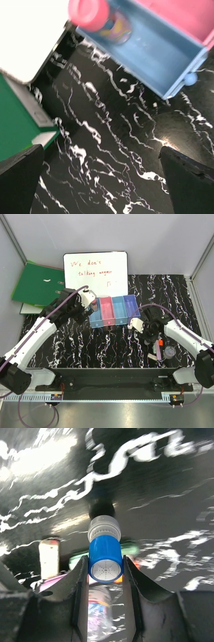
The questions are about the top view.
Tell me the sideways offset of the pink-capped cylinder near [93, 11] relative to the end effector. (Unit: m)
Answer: 0.012 meters left.
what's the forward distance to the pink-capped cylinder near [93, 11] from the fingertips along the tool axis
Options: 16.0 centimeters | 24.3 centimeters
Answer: 16.0 centimeters
